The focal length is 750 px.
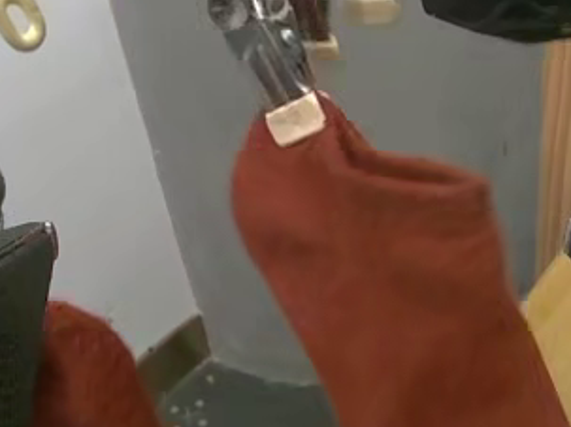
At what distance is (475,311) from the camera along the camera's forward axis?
0.204 metres

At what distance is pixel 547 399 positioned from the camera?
215 millimetres

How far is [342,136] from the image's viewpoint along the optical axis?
0.200 m

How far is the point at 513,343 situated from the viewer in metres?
0.210

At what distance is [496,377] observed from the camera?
212 millimetres

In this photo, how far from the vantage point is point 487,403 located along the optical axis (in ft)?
0.707
